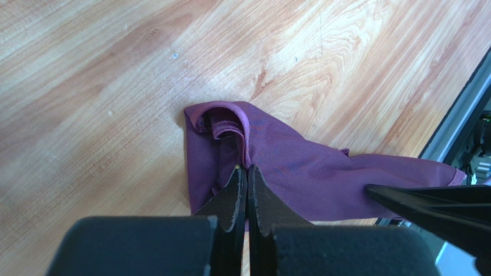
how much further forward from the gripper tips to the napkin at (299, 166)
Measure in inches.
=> 0.8
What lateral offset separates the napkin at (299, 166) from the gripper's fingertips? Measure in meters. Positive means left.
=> -0.038
